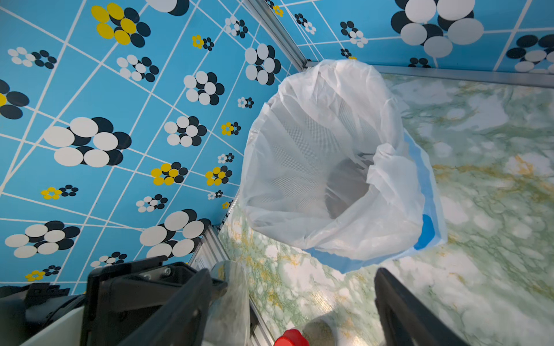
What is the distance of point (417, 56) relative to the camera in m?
0.460

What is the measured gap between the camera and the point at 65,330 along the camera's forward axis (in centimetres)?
14.0

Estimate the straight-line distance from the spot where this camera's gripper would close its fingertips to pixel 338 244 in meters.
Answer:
0.141

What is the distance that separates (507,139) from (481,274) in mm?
221

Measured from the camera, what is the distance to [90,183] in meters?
0.512

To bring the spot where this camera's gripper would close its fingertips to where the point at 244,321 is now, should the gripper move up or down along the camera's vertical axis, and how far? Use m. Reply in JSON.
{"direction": "down", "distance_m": 0.077}

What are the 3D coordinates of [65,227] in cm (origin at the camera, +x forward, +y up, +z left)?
(51.5, -14.6, 59.3)

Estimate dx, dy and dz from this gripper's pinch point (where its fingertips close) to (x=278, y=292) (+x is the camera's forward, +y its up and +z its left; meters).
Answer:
(0.407, -0.248, 0.026)

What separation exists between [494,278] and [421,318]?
0.375 metres

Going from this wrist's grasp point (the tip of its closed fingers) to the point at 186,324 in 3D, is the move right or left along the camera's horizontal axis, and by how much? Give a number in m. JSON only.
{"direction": "left", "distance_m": 0.041}

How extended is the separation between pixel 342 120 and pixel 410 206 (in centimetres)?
21.1

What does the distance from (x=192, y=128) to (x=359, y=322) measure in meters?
0.648

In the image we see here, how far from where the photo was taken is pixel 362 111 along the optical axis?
0.302 meters

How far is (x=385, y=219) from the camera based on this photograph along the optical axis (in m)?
0.201

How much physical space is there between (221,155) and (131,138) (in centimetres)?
26.5

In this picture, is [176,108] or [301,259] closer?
[301,259]

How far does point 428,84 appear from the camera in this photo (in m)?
0.442

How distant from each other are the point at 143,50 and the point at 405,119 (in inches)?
25.84

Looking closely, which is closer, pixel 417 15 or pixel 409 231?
pixel 409 231

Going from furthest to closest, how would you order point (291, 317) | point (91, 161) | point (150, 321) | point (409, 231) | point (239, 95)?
point (239, 95)
point (91, 161)
point (291, 317)
point (409, 231)
point (150, 321)

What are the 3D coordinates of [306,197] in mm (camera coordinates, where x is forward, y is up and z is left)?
(428, -58, -42)

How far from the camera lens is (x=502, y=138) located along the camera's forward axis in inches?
13.38

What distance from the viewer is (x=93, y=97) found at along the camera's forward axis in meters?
0.457

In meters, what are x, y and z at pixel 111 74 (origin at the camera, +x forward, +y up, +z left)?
(0.460, 0.212, 0.421)

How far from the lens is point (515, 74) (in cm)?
36.6

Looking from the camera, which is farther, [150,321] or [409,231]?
[409,231]

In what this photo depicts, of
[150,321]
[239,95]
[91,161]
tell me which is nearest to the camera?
[150,321]
